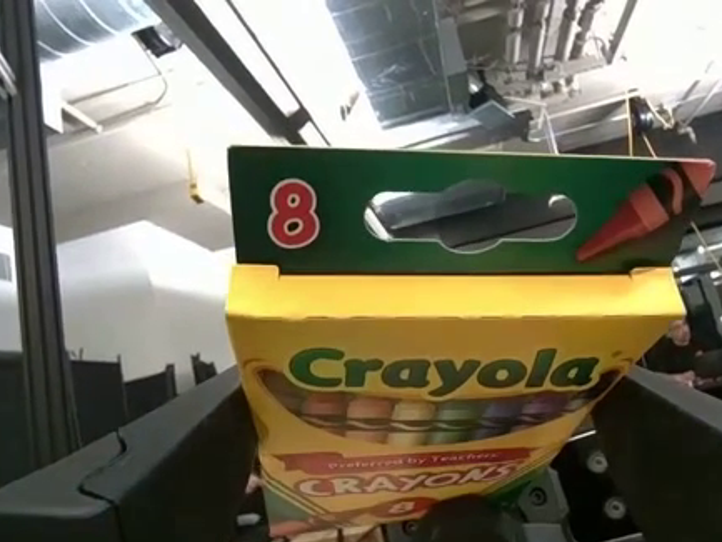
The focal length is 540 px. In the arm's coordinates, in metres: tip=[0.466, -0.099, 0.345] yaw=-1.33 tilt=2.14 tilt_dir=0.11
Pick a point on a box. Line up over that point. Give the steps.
Box: at (437, 384)
Where the gripper would land: (445, 427)
Error right in the picture ≈ -0.002 m
Error up in the picture ≈ -0.017 m, ignoring height (the point only appears above the landing spot because of the viewpoint)
Picture right, in the arm's axes = (cos(yaw), sin(yaw)) = (cos(-1.33), sin(-1.33)) = (0.238, -0.971)
Picture up, in the arm's axes = (-sin(yaw), cos(yaw)) = (0.971, 0.238)
Move = error right × picture right + error up × picture up = -0.002 × (0.238, -0.971) + (-0.017) × (0.971, 0.238) = (-0.017, -0.002) m
Target = tip + move = (0.466, -0.099) + (-0.017, -0.002) = (0.449, -0.101) m
Length of the move = √((-0.017)² + (-0.002)²) = 0.017 m
Lined up before moving (within 0.02 m)? 0.017 < 0.02, so yes
